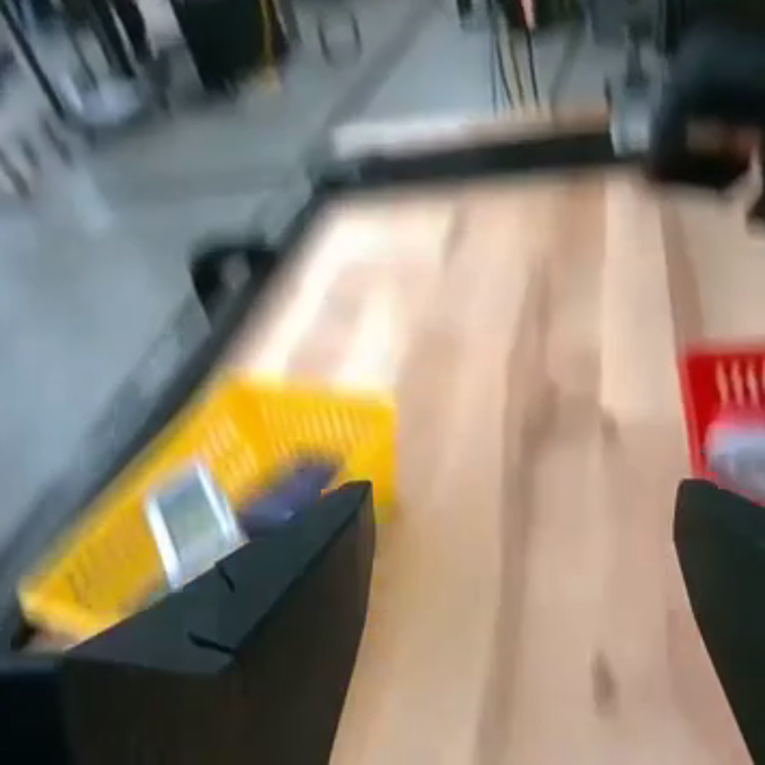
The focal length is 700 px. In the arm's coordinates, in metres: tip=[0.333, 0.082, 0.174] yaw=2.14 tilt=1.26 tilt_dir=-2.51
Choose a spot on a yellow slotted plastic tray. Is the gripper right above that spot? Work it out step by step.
Yellow slotted plastic tray: at (255, 423)
Going straight down, the gripper lands: below the picture
Offset right in the picture ≈ -0.162 m
Offset up in the picture ≈ 0.219 m
Picture right, in the arm's axes = (cos(yaw), sin(yaw)) = (cos(2.14), sin(2.14)) = (-0.539, 0.842)
Picture up, in the arm's axes = (-sin(yaw), cos(yaw)) = (-0.842, -0.539)
Move = offset right · picture right + offset up · picture up = -0.162 · (-0.539, 0.842) + 0.219 · (-0.842, -0.539) = (-0.097, -0.254) m
New position = tip + move = (0.333, 0.082) + (-0.097, -0.254) = (0.236, -0.172) m
Distance to move = √((-0.097)² + (-0.254)²) = 0.272 m
Lined up (within 0.02 m)? 0.272 ≥ 0.02, so no
